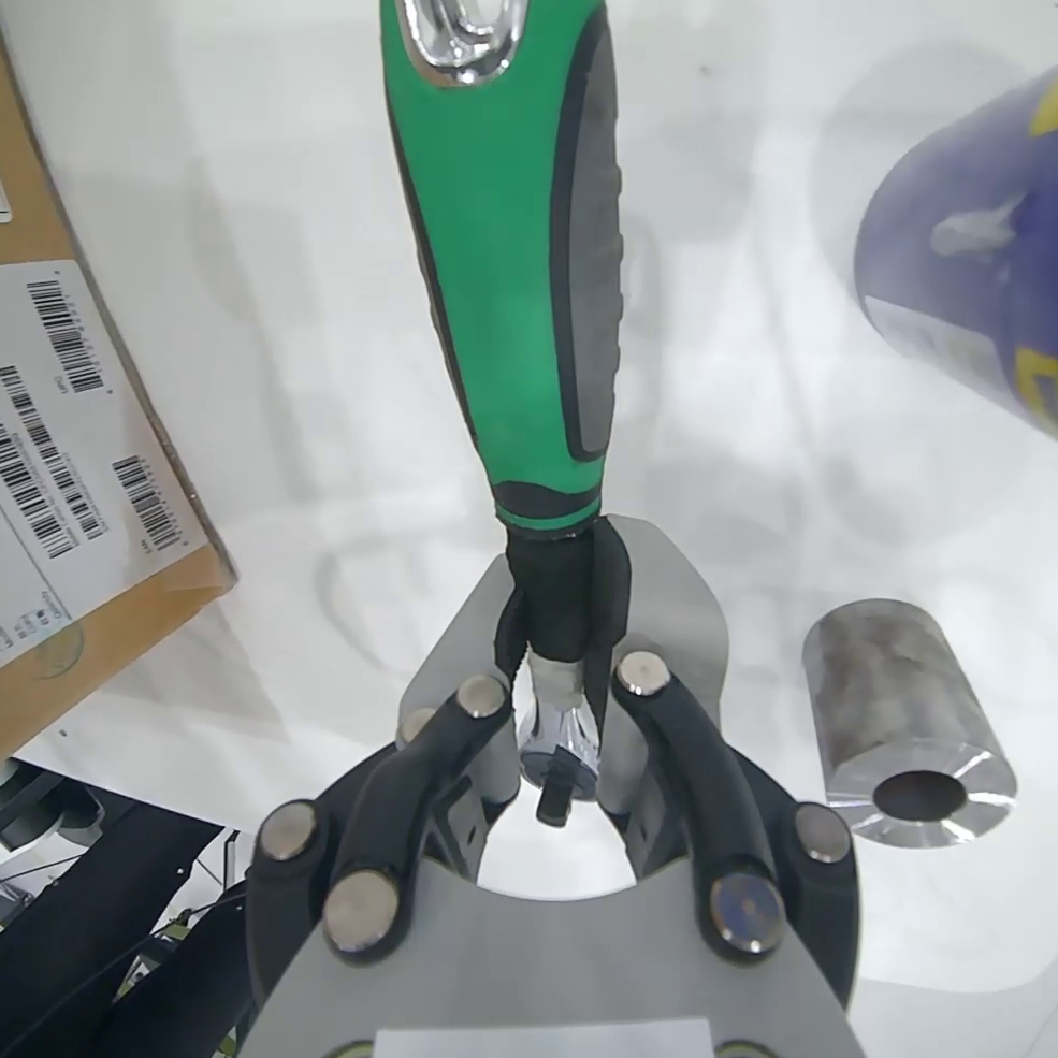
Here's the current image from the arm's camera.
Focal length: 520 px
Do you know how wide the bore located at (897, 718) is? Somewhere near 3.9 cm.
So how far away from us is the bore located at (897, 718) in this picture? 10.9 cm or so.
